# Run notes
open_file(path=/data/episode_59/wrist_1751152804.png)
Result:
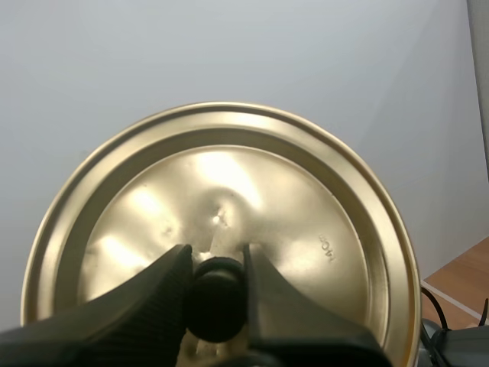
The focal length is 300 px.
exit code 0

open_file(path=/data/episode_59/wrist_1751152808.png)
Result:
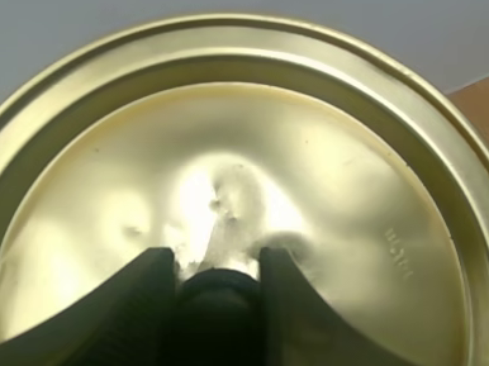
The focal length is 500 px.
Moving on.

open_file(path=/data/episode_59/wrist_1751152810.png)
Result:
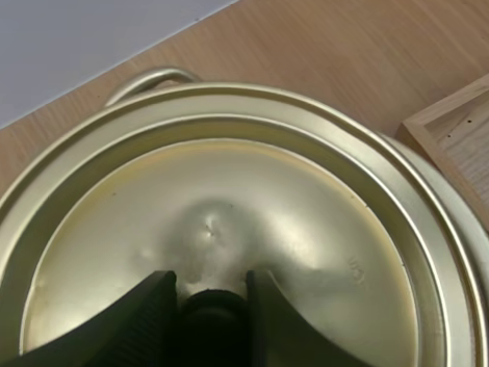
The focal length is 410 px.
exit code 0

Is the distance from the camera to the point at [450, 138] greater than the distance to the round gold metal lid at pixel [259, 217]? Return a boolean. True
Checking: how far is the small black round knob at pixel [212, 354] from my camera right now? 10.9cm
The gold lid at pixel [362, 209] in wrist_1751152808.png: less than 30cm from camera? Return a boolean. True
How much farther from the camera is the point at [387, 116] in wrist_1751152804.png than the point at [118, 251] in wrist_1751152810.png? 44.1cm
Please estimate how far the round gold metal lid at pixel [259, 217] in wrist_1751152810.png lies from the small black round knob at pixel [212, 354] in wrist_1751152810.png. 4.9cm
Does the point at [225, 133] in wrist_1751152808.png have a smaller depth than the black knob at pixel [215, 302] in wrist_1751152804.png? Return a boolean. False
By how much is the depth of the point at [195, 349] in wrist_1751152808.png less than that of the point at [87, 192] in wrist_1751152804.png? 2.6cm
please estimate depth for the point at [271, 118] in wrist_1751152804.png 13.6cm
